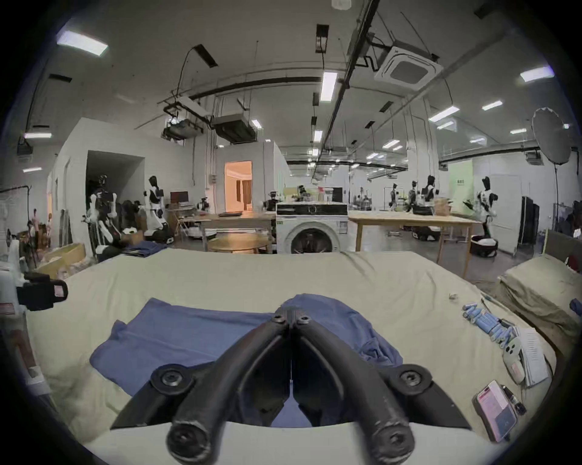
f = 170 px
> Find the depth of the surface at <209, 147>. Answer in feet. No need to be exact. Digits only.
18
> Find the depth of the surface at <353, 170>. Answer in feet. No need to be exact. Digits only.
25
> Find the depth of the surface at <251, 185>. Answer in feet. No need to be exact. Digits only.
20
> Find the depth of the surface at <325, 103>. Answer in feet. No need to be exact. Digits only.
20
> Find the depth of the surface at <248, 107>. Answer in feet. No need to be exact. Digits only.
20
> Find the depth of the surface at <382, 349>. Answer in feet. No need to be exact. Digits only.
1
> Estimate the real-world distance between the surface at <248, 107> and the surface at <251, 185>. Answer in feet. No need to be exact. Digits only.
12
> Please give distance of the surface at <429, 262> from the surface at <325, 103>. Answer in feet. No need to be exact. Digits only.
26
